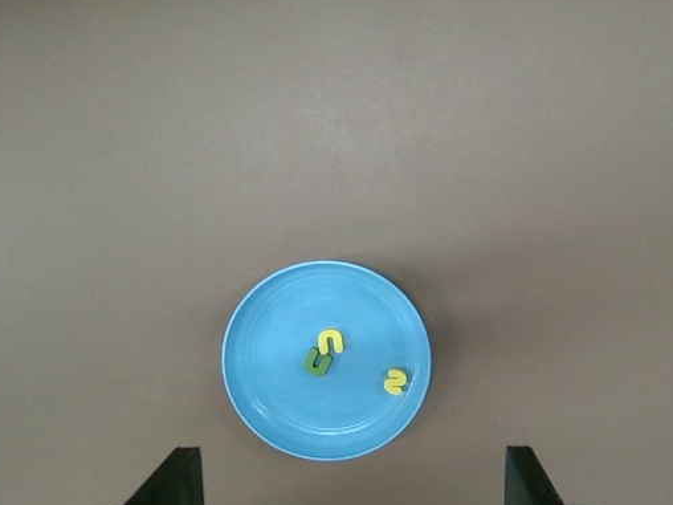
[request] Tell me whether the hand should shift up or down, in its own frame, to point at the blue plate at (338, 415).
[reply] Move the gripper down.
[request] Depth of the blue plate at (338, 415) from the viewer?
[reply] Looks like 51.5 centimeters.
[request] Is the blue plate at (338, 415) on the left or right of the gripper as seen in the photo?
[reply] Left, as far as I can tell.
